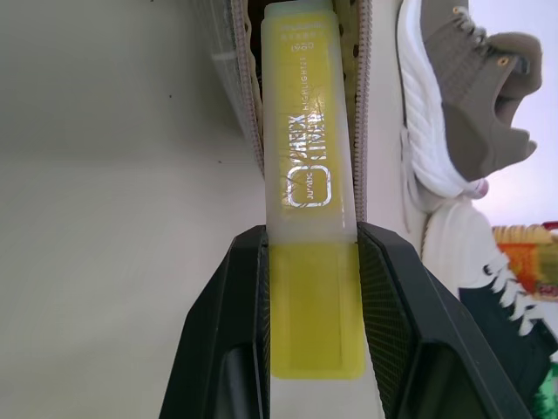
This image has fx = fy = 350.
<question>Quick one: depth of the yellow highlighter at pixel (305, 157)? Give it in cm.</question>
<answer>Somewhere near 9.6 cm.</answer>
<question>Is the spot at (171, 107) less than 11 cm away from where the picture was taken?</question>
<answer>no</answer>
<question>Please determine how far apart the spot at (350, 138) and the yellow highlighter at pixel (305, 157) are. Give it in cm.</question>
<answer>Just about 1.8 cm.</answer>
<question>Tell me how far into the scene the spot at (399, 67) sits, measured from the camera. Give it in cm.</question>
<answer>38.0 cm or so.</answer>
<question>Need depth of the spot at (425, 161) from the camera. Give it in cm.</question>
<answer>Close to 35.7 cm.</answer>
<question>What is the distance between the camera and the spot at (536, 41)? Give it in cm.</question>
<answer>Somewhere near 31.2 cm.</answer>
